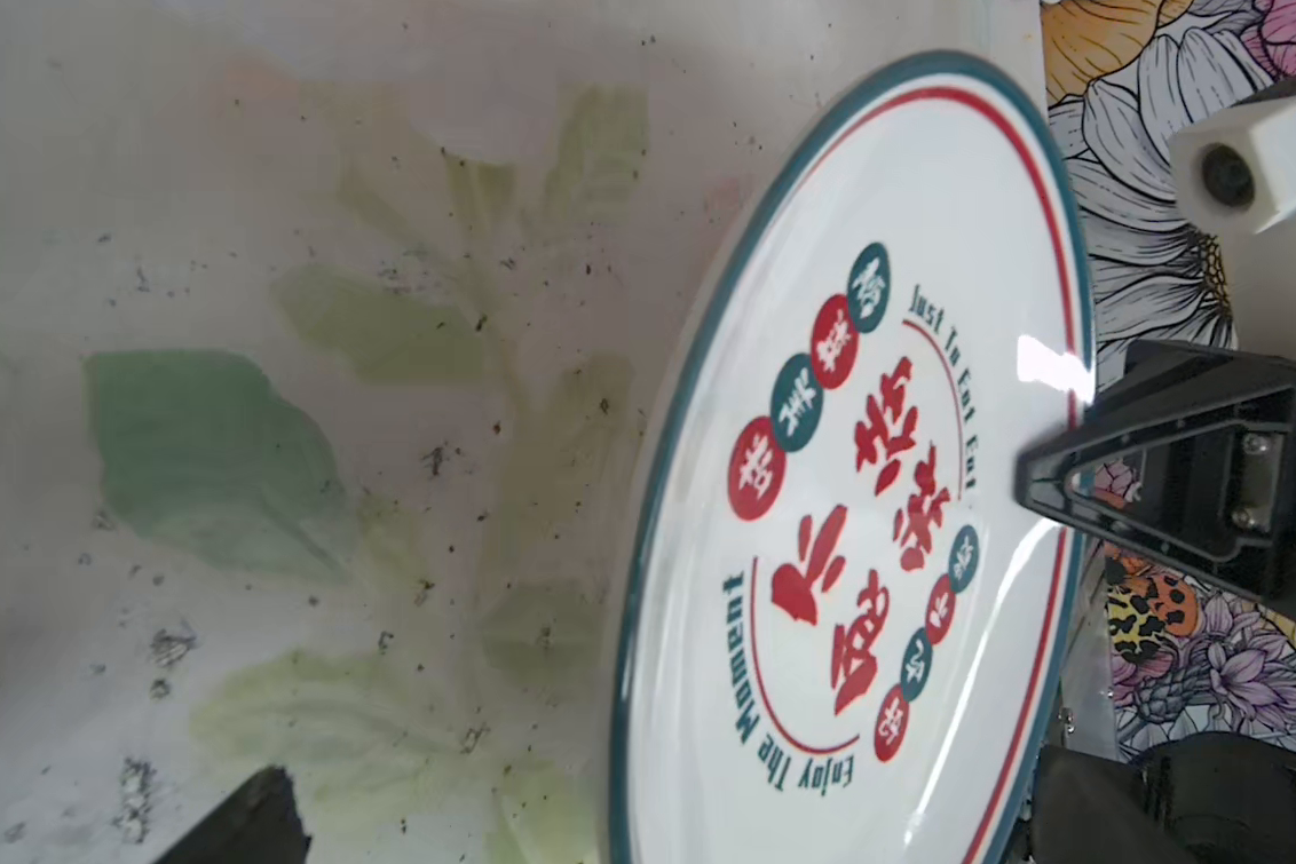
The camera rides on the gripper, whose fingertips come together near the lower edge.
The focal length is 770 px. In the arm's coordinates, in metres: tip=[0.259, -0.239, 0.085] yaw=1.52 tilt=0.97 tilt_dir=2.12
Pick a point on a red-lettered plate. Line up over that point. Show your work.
Red-lettered plate: at (843, 613)
Spot straight below the gripper: (630, 793)
Gap right in the image ≈ 0.081 m
Gap up in the image ≈ 0.004 m
Image right, in the arm's axes = (cos(yaw), sin(yaw)) = (cos(1.52), sin(1.52)) = (0.051, 0.999)
Image up, in the arm's axes = (-sin(yaw), cos(yaw)) = (-0.999, 0.051)
Move = gap right × image right + gap up × image up = 0.081 × (0.051, 0.999) + 0.004 × (-0.999, 0.051) = (0.000, 0.081) m
New position = tip + move = (0.259, -0.239) + (0.000, 0.081) = (0.259, -0.158) m
Length of the move = √(0.000² + 0.081²) = 0.081 m
Already lined up (within 0.02 m)? 0.081 ≥ 0.02, so no
